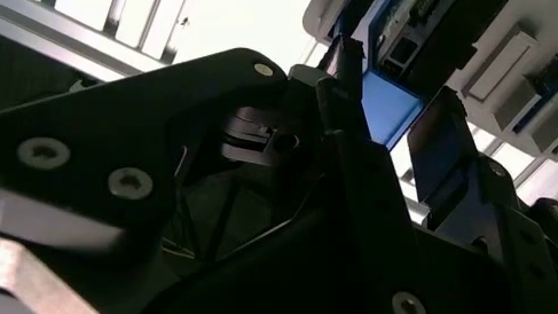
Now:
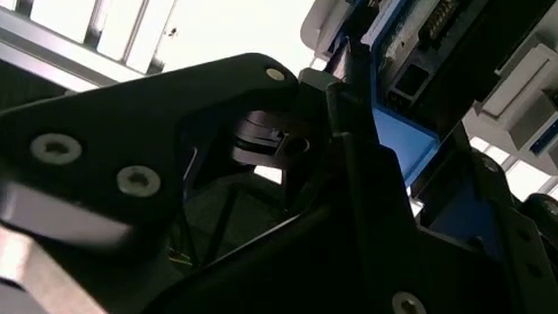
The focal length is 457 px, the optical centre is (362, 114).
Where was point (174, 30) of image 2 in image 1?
[186, 19]
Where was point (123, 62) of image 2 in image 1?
[138, 49]
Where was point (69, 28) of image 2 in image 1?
[89, 17]
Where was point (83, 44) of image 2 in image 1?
[102, 32]
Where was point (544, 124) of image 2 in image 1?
[525, 106]
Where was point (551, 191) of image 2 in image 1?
[536, 173]
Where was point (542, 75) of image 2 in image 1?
[524, 61]
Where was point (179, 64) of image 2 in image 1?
[190, 51]
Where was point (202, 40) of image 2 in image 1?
[211, 29]
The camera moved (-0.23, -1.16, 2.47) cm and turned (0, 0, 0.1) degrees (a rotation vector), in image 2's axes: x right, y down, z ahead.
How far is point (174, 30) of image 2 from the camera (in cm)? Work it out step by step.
In image 1: (186, 19)
Lens distortion: small
Without the rotation = (186, 19) rotated by (0, 0, -0.1) degrees = (186, 19)
Disparity in x = 186 − 174 = 12 px
Pixels from centre = 186 − 362 = -176 px
Depth = (focal length × move right − pixels from centre × move ahead) / disparity = (457 × (-0.23) − (-176) × 2.47) / 12 = (-105.11 − (-434.72)) / 12 = 329.61 / 12 = 27.5 cm
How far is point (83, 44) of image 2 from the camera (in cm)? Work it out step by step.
In image 1: (102, 32)
Lens distortion: small
Without the rotation = (102, 32) rotated by (0, 0, -0.1) degrees = (102, 32)
Disparity in x = 102 − 83 = 19 px
Pixels from centre = 102 − 362 = -260 px
Depth = (focal length × move right − pixels from centre × move ahead) / disparity = (457 × (-0.23) − (-260) × 2.47) / 19 = (-105.11 − (-642.2)) / 19 = 537.09 / 19 = 28.3 cm
